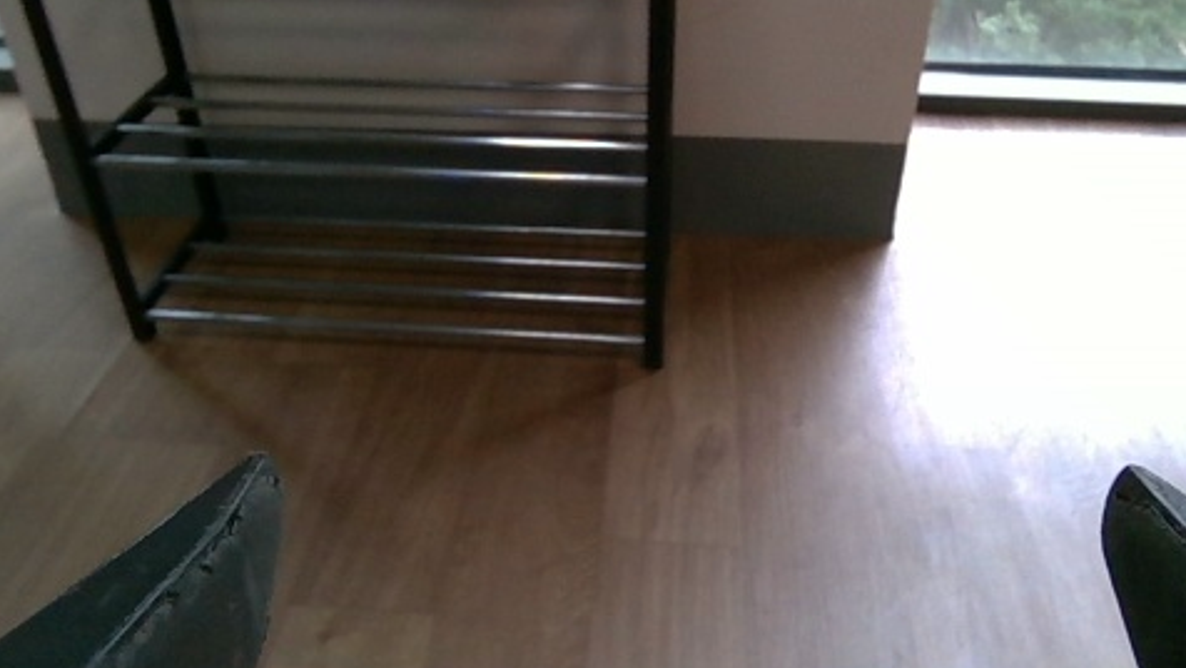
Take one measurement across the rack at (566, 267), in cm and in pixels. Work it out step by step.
Real size: about 53.2 cm
Edges: (23, 13), (673, 13)
Size in the image = 673 - 23 = 650 px
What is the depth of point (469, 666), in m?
0.647
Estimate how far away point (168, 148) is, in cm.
108.5
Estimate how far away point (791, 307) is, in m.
0.983
